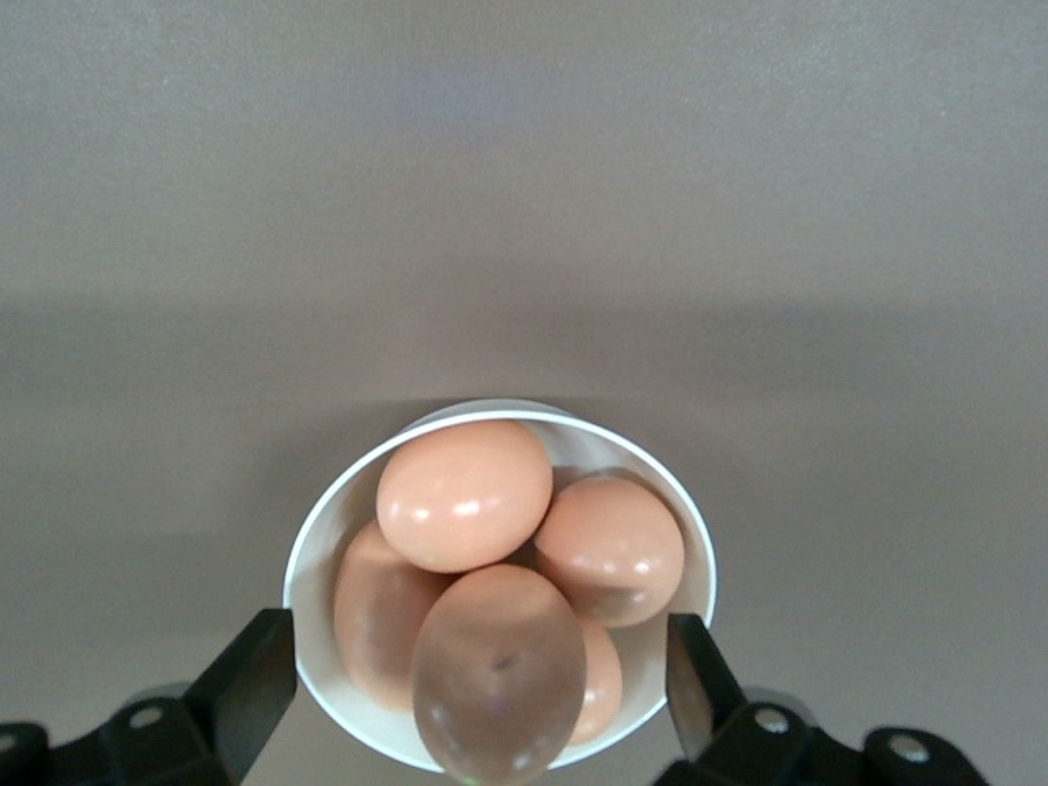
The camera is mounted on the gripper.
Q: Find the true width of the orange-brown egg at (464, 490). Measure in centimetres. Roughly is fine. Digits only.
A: 5
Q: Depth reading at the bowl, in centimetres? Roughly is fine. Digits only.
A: 19
